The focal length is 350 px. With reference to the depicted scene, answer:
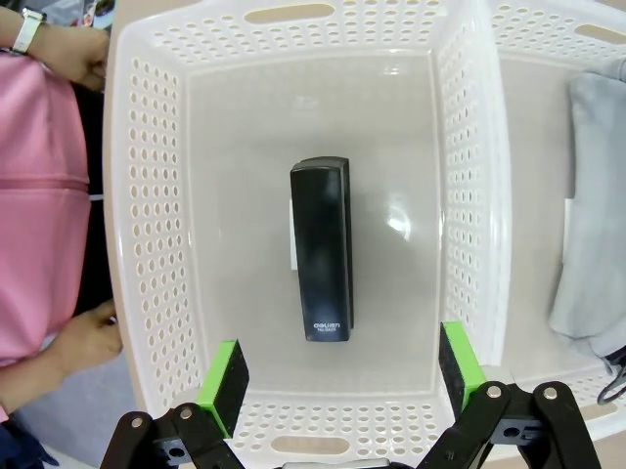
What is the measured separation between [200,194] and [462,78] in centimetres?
19.6

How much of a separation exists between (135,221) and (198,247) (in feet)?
0.214

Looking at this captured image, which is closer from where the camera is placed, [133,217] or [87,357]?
[133,217]

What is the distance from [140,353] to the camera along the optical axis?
0.651ft

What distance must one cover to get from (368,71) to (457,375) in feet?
0.667

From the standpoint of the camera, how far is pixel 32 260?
0.951ft

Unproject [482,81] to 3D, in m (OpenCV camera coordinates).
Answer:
(0.087, -0.082, 0.156)

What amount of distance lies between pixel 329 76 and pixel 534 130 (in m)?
0.156

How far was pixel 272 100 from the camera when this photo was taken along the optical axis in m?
0.239

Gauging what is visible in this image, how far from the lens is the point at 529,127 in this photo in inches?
8.60

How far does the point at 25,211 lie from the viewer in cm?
27.4

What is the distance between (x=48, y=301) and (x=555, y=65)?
54.5 cm

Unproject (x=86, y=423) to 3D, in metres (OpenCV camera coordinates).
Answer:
(-1.253, 1.013, 1.479)

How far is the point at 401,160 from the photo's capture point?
0.235 m

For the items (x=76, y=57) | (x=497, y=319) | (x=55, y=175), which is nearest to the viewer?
(x=497, y=319)

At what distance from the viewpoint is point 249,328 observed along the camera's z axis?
0.863ft

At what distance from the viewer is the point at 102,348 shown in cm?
39.5

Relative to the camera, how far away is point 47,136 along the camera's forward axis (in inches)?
11.63

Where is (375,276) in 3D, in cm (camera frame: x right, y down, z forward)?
(4.3, 2.6, 24.7)

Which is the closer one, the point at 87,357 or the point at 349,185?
the point at 349,185

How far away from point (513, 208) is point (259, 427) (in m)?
0.243

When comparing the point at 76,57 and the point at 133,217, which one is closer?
the point at 133,217

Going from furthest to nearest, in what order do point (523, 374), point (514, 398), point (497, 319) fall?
point (523, 374) > point (497, 319) > point (514, 398)
